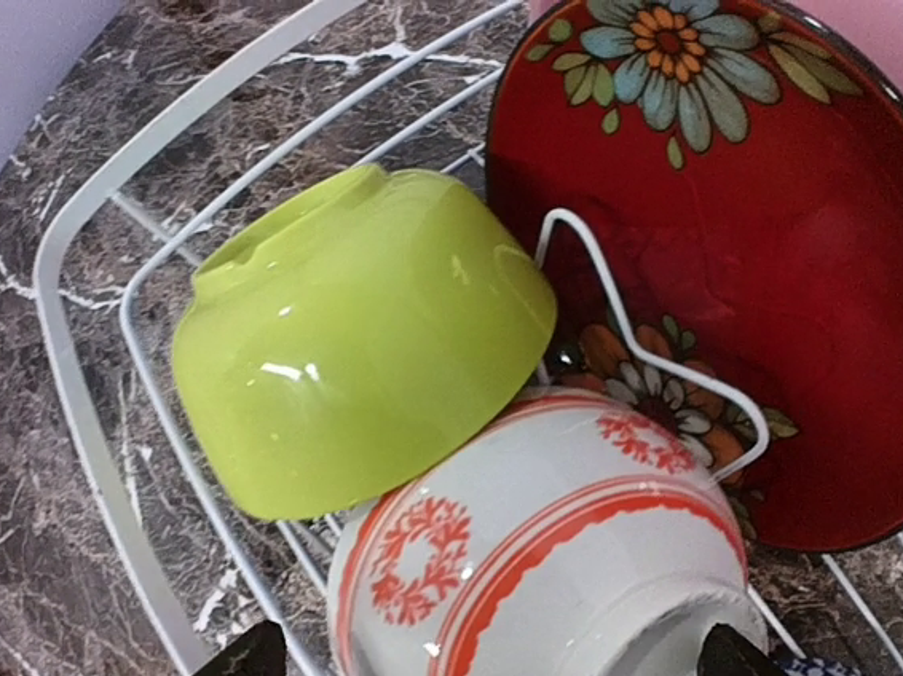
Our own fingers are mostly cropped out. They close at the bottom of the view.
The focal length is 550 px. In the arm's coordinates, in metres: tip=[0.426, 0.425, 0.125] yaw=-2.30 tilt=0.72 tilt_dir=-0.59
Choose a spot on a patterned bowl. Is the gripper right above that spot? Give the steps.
Patterned bowl: pixel (538, 590)
Going straight down, the gripper lands at: (493, 661)
Gap right in the image ≈ 0.009 m
Gap up in the image ≈ 0.014 m
Image right, in the arm's axes = (cos(yaw), sin(yaw)) = (cos(-2.30), sin(-2.30)) = (-0.666, -0.746)
Image up, in the arm's axes = (-sin(yaw), cos(yaw)) = (0.746, -0.666)
Move = gap right × image right + gap up × image up = 0.009 × (-0.666, -0.746) + 0.014 × (0.746, -0.666) = (0.004, -0.016) m
New position = tip + move = (0.426, 0.425) + (0.004, -0.016) = (0.430, 0.409) m
Distance to move = √(0.004² + (-0.016)²) = 0.016 m
Lined up (within 0.02 m)? 0.016 < 0.02, so yes
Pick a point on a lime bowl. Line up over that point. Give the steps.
Lime bowl: pixel (356, 359)
Going straight down, the gripper lands at: (493, 661)
Gap right in the image ≈ -0.026 m
Gap up in the image ≈ 0.058 m
Image right, in the arm's axes = (cos(yaw), sin(yaw)) = (cos(-2.30), sin(-2.30)) = (-0.666, -0.746)
Image up, in the arm's axes = (-sin(yaw), cos(yaw)) = (0.746, -0.666)
Move = gap right × image right + gap up × image up = -0.026 × (-0.666, -0.746) + 0.058 × (0.746, -0.666) = (0.061, -0.019) m
New position = tip + move = (0.426, 0.425) + (0.061, -0.019) = (0.487, 0.406) m
Distance to move = √(0.061² + (-0.019)²) = 0.064 m
Lined up already (within 0.02 m)? 0.064 ≥ 0.02, so no
